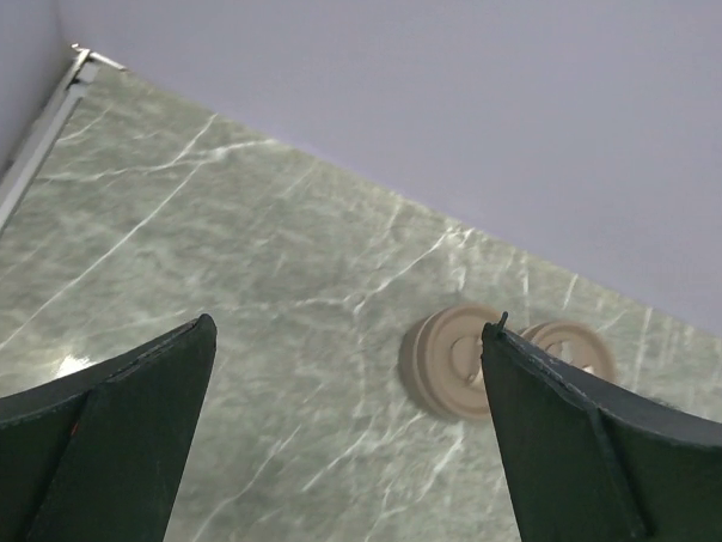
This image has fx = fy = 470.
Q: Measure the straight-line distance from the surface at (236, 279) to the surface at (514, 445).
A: roughly 37.8 centimeters
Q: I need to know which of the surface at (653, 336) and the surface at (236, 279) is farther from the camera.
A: the surface at (653, 336)
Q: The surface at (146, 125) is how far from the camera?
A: roughly 46.5 centimeters
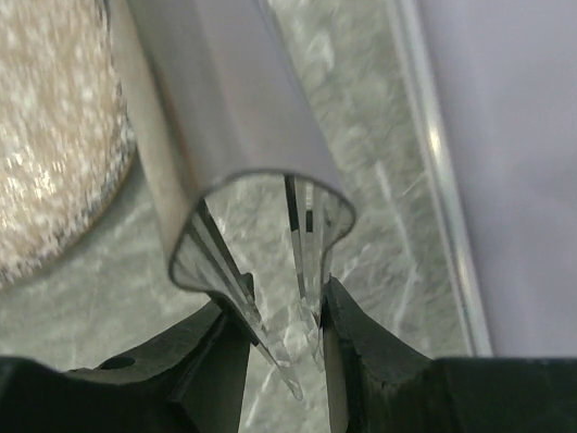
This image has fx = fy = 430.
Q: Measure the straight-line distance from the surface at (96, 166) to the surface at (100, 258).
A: roughly 6.5 centimeters
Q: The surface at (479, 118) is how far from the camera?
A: roughly 33.7 centimeters
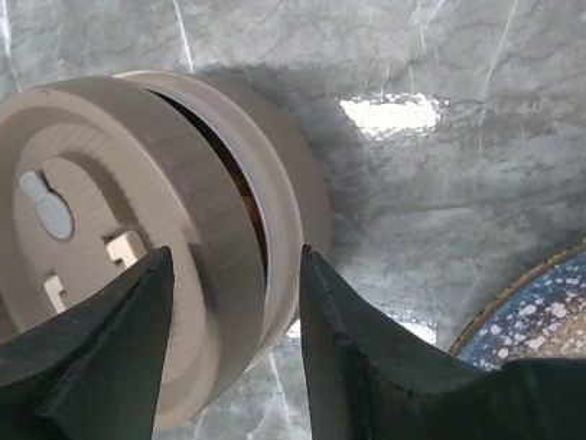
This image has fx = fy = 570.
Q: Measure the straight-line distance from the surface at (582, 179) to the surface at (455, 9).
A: roughly 6.8 centimeters
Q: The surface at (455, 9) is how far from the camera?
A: roughly 18.7 centimeters
